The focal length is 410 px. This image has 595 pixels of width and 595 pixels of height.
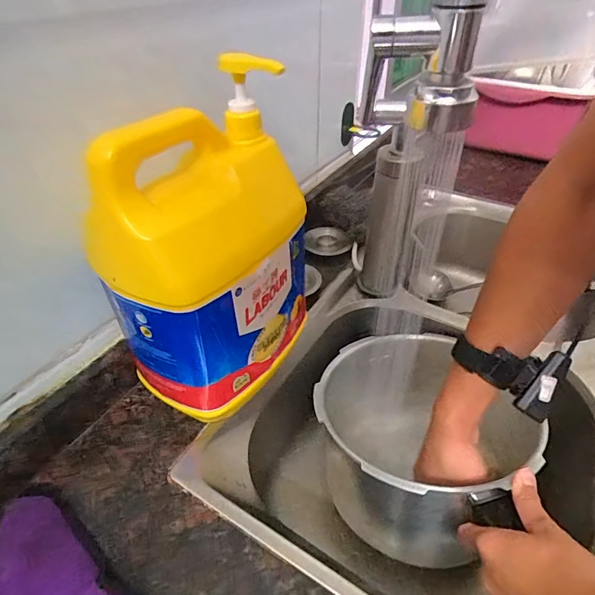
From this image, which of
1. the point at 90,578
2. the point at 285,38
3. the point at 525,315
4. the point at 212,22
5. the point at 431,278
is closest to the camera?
the point at 90,578

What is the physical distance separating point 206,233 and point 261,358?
15.8 centimetres

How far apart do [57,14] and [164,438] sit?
37.7 centimetres

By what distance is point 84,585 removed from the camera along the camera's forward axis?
320 millimetres

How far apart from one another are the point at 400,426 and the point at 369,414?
0.051 m

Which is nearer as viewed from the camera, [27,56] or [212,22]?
[27,56]

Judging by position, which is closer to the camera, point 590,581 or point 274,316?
point 590,581

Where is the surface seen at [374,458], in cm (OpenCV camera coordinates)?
(11.7, 24.7, 62.6)

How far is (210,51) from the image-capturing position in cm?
49.6

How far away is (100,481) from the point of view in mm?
396

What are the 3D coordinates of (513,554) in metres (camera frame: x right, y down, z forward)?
(0.173, 0.205, 0.326)

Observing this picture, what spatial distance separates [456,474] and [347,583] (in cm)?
15.6

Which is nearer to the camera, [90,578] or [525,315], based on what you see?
[90,578]

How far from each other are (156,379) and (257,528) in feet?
0.552

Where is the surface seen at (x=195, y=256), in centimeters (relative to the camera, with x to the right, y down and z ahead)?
(-7.7, -3.1, 30.8)

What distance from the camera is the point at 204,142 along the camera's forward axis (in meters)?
0.332

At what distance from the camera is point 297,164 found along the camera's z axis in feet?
3.154

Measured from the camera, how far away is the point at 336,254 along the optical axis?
2.252 feet

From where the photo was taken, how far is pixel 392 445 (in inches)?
24.77

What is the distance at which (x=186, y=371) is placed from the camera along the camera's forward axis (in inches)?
14.36

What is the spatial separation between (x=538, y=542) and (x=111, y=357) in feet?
1.394

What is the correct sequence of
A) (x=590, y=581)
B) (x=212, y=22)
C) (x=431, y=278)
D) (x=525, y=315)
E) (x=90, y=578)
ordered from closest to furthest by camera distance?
1. (x=590, y=581)
2. (x=90, y=578)
3. (x=525, y=315)
4. (x=212, y=22)
5. (x=431, y=278)

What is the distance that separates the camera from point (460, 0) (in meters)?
0.263
